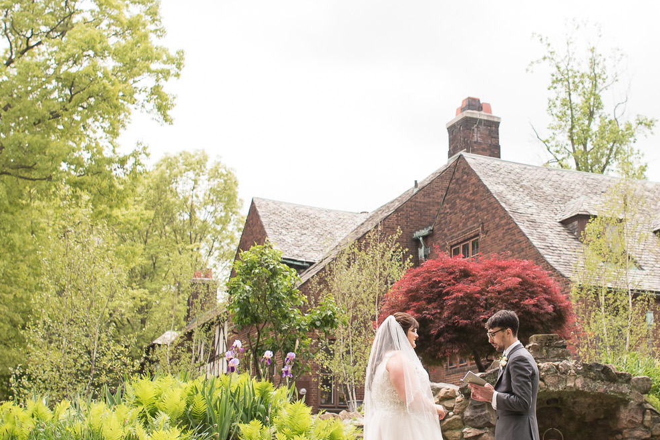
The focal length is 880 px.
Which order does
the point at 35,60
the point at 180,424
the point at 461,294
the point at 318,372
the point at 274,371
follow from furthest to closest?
1. the point at 318,372
2. the point at 35,60
3. the point at 274,371
4. the point at 461,294
5. the point at 180,424

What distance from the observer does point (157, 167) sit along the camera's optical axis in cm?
3886

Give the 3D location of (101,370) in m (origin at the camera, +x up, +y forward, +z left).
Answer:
(-3.23, 19.67, 4.78)

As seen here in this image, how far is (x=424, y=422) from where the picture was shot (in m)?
6.83

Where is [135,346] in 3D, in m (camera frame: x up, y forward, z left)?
(-3.77, 27.18, 5.65)

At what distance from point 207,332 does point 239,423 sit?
17.6 m

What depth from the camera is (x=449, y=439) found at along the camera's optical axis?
11508 millimetres

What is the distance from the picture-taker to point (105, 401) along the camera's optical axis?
1132 centimetres

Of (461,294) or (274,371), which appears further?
(274,371)

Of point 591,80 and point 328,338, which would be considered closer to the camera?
point 328,338

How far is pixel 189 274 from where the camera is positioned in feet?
105

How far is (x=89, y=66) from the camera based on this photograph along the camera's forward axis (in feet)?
75.2

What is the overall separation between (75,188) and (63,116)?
1.80 metres

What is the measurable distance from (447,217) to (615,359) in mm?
12409

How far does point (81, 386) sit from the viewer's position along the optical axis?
17968 millimetres

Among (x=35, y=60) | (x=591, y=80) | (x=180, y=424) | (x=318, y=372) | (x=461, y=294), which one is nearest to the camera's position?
(x=180, y=424)

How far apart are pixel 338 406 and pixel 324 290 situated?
399 centimetres

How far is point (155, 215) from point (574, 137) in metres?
17.8

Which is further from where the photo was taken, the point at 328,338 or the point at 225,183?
the point at 225,183

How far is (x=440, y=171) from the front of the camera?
2710 centimetres

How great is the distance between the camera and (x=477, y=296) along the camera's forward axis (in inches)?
610

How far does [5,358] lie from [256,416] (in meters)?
18.4

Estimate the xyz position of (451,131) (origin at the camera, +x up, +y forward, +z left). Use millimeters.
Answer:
(2890, 28838, -3989)
